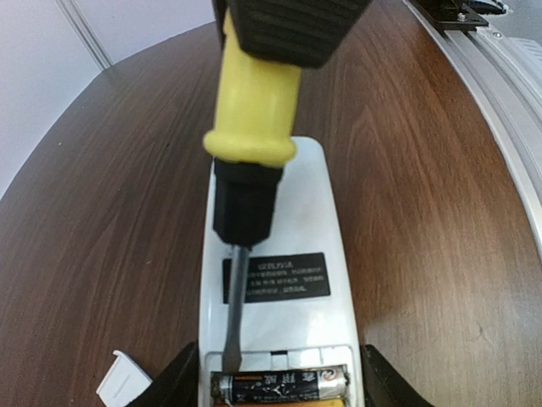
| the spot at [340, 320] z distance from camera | 8.3 centimeters. |
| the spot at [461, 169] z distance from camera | 13.6 centimeters. |
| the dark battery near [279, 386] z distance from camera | 7.1 centimeters. |
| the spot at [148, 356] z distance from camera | 12.5 centimeters. |
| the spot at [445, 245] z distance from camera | 11.6 centimeters. |
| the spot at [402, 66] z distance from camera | 20.7 centimeters. |
